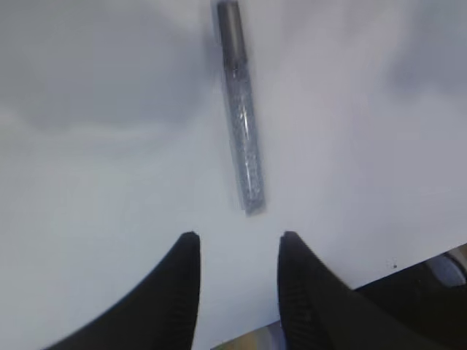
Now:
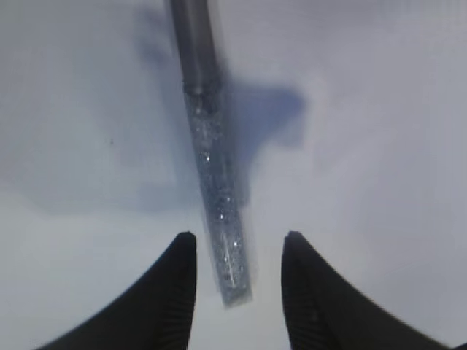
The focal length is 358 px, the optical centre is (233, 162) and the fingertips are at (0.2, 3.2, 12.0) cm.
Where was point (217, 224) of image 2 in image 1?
[241, 152]
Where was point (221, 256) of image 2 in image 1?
[243, 174]
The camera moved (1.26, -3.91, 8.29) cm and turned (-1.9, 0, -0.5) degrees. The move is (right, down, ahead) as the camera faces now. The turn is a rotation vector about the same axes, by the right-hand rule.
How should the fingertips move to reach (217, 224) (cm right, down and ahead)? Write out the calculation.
In image 1: (241, 152)
Lens distortion: small
Without the rotation = (241, 152) rotated by (1.9, 0, 0.5) degrees = (241, 140)
Parallax in y = 140 - 224 = -84 px
Pixels from centre = 140 - 162 = -22 px
Depth = (focal length · move down - pixels from centre · move ahead) / parallax = (358 · (-3.91) - (-22) · 8.29) / (-84) = (-1399.78 - (-182.38)) / (-84) = -1217.4 / (-84) = 14.5 cm
Right of the camera = (x - centre x) · depth / focal length = (217 - 233) · 14.5 / 358 = -0.6 cm
Down from the camera = (y - centre y) · depth / focal length = (224 - 162) · 14.5 / 358 = 2.5 cm
Offset = (right, down, depth) - fingertips = (-0.6, 2.5, 14.5) - (0.2, 3.2, 12.0) = (-0.8, -0.7, 2.5) cm
Between the fingers? no
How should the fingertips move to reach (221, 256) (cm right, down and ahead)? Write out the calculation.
In image 1: (243, 174)
Lens distortion: small
Without the rotation = (243, 174) rotated by (1.9, 0, 0.5) degrees = (243, 162)
Parallax in y = 162 - 256 = -94 px
Pixels from centre = 162 - 162 = 0 px
Depth = (focal length · move down - pixels from centre · move ahead) / parallax = (358 · (-3.91) - 0 · 8.29) / (-94) = (-1399.78 - 0) / (-94) = -1399.78 / (-94) = 14.9 cm
Right of the camera = (x - centre x) · depth / focal length = (221 - 233) · 14.9 / 358 = -0.5 cm
Down from the camera = (y - centre y) · depth / focal length = (256 - 162) · 14.9 / 358 = 3.9 cm
Offset = (right, down, depth) - fingertips = (-0.5, 3.9, 14.9) - (0.2, 3.2, 12.0) = (-0.7, 0.7, 2.9) cm
Between the fingers? no
